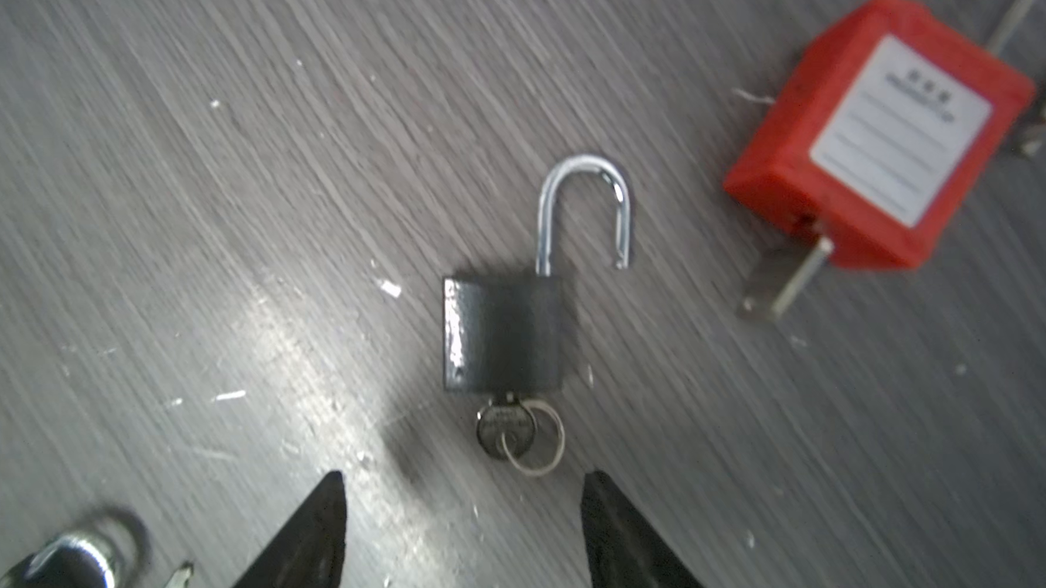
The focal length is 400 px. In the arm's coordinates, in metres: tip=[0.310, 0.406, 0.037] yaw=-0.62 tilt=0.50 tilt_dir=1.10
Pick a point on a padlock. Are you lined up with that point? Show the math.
Padlock: pixel (893, 113)
Where the gripper would land: (469, 452)
Error right in the picture: about 0.095 m
Error up in the picture: about 0.081 m
Picture right, in the arm's axes = (cos(yaw), sin(yaw)) = (cos(-0.62), sin(-0.62)) = (0.814, -0.581)
Picture up, in the arm's axes = (-sin(yaw), cos(yaw)) = (0.581, 0.814)
Move = error right * picture right + error up * picture up = 0.095 * (0.814, -0.581) + 0.081 * (0.581, 0.814) = (0.124, 0.011) m
New position = tip + move = (0.310, 0.406) + (0.124, 0.011) = (0.434, 0.417) m
Distance to move = sqrt(0.124^2 + 0.011^2) = 0.124 m
Lined up (within 0.02 m)? 0.124 >= 0.02, so no
